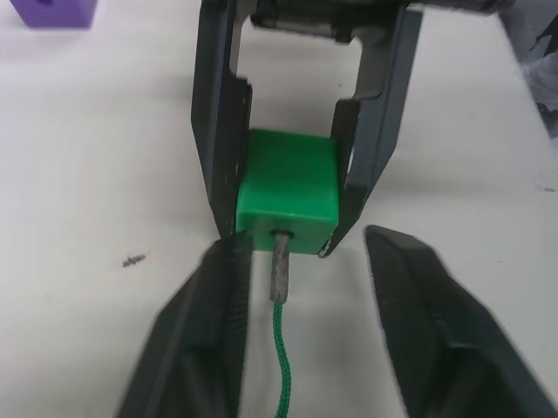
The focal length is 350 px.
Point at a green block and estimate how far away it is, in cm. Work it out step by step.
Position in the image: (288, 193)
Endpoints: (240, 187), (337, 199)
Size in pixels = √((337 - 240)² + (199 - 187)²) = 98 px
True size ≈ 2.7 cm
Distance = focal length · true size / size in pixels = 350 · 2.7 / 98 = 9.6 cm
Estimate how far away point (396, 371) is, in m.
0.077
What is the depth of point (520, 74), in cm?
17.0
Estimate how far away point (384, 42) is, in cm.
9.4
